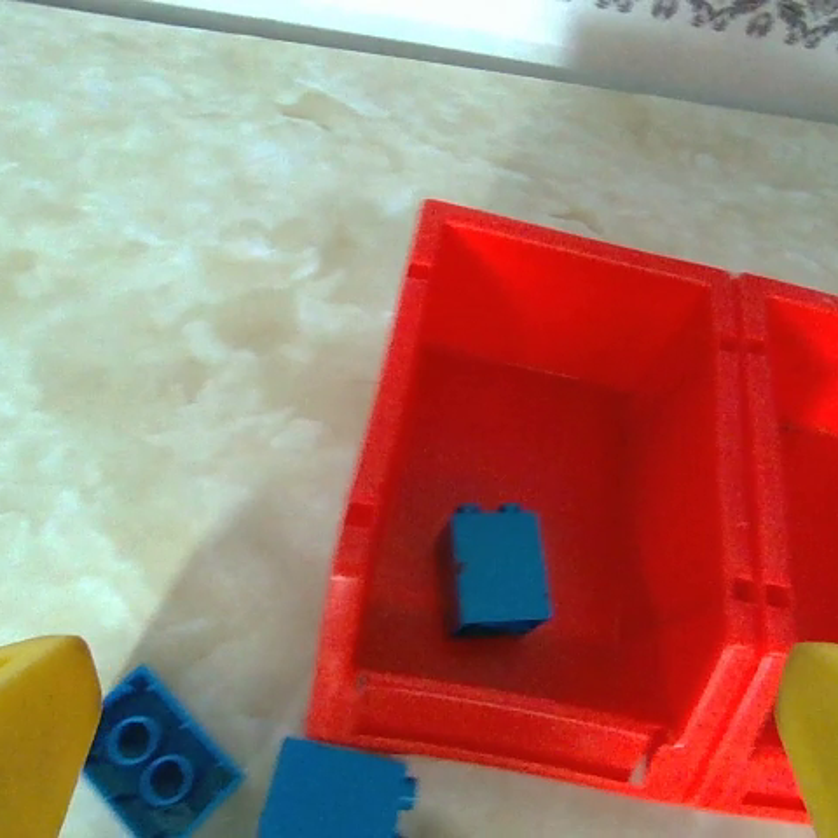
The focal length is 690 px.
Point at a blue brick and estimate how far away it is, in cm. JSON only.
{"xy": [496, 545], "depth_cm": 23.9}
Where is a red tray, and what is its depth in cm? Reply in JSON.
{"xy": [755, 461], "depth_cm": 21.6}
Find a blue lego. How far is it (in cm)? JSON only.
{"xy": [157, 769], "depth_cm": 20.6}
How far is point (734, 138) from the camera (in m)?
0.419
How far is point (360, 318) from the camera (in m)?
0.317
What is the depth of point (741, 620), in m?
0.193
